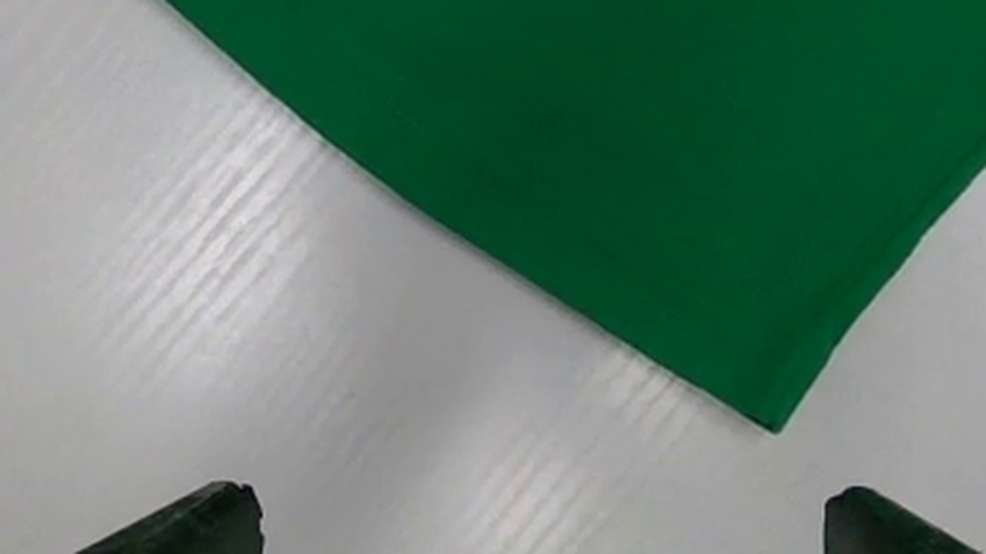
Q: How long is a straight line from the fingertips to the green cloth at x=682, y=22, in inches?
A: Looks like 5.0 inches.
